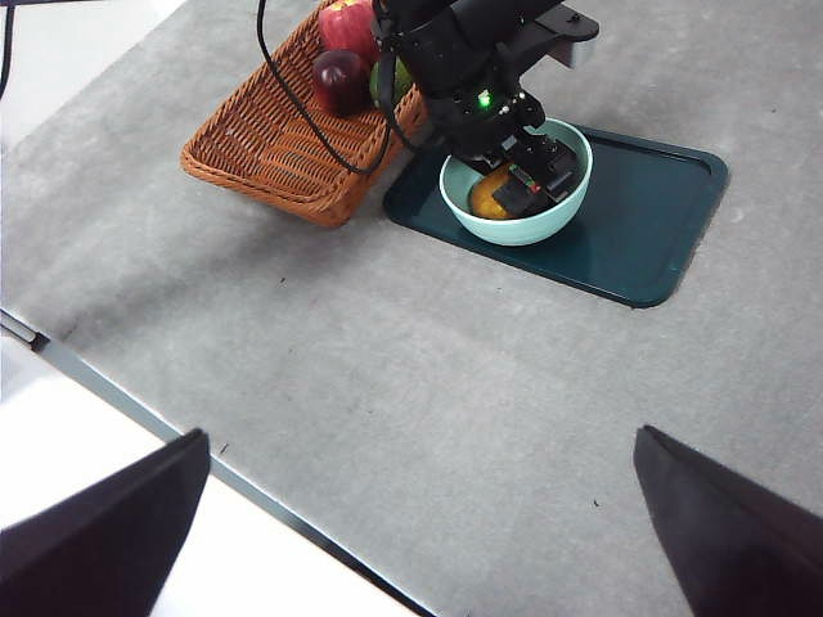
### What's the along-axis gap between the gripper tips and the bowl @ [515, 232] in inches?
~13.0 in.

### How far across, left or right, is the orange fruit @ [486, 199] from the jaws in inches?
Right 2.1 in.

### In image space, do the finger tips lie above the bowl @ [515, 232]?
No.

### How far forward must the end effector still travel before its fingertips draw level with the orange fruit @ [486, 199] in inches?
~14.5 in.

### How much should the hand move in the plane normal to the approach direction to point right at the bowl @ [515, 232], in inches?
Right 2.8 in, then down 1.4 in.

